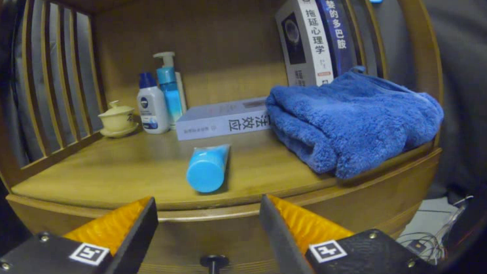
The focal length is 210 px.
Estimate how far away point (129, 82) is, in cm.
49.9
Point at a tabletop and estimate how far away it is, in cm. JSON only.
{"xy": [102, 169], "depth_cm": 25.6}
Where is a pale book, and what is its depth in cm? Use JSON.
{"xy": [223, 119], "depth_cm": 33.4}
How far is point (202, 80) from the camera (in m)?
0.492
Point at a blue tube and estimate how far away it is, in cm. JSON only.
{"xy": [207, 167], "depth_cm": 16.6}
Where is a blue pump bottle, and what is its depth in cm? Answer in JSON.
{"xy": [169, 87], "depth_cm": 42.2}
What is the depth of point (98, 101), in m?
0.481
